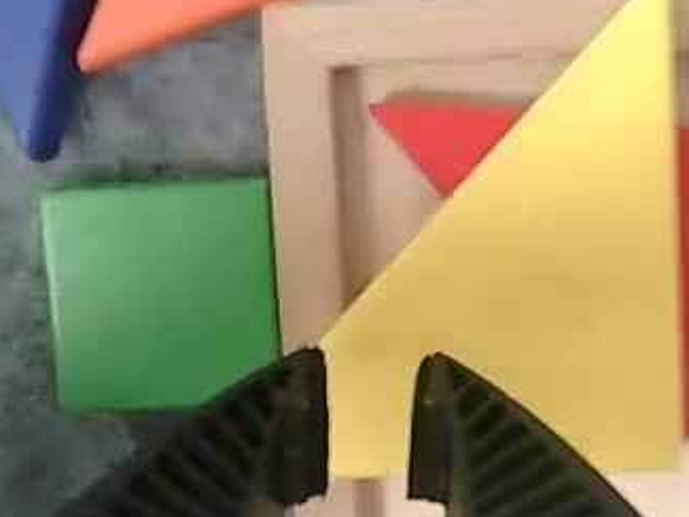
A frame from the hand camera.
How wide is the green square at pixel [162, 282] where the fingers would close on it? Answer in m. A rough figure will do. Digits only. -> 0.03
